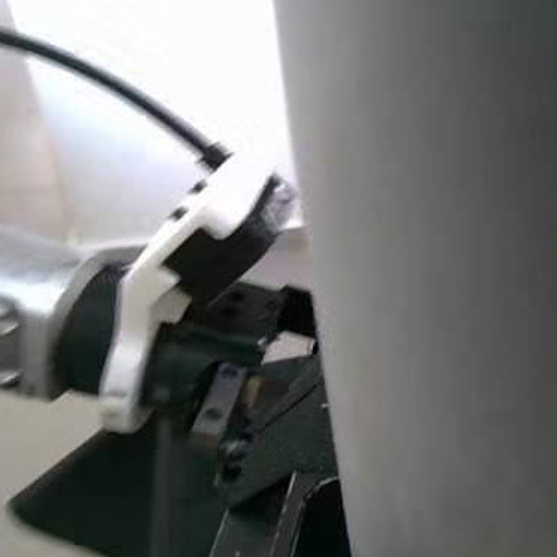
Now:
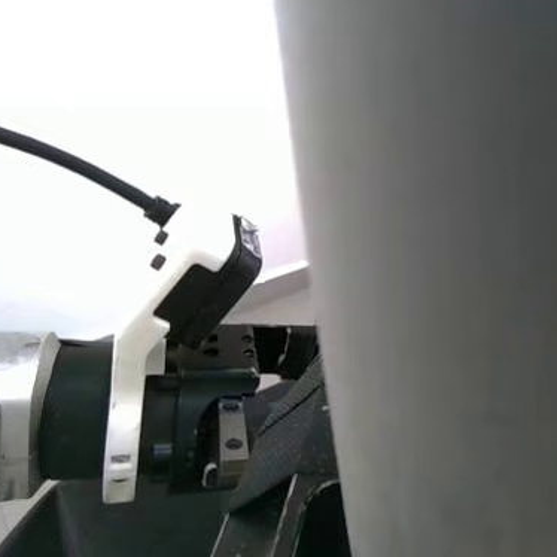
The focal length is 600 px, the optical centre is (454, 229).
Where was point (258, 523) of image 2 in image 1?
on the gripper
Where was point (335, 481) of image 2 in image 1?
on the gripper
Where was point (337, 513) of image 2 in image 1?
on the gripper
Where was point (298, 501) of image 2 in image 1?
on the gripper
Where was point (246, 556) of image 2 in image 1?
on the gripper
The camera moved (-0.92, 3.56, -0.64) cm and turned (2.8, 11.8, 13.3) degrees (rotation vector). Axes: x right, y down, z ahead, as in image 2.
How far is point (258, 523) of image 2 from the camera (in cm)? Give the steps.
In image 1: it moves with the camera, so can't triangulate
Depth ≈ 6.3 cm
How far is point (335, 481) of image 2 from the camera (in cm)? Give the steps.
In image 1: it moves with the camera, so can't triangulate
Depth ≈ 6.5 cm
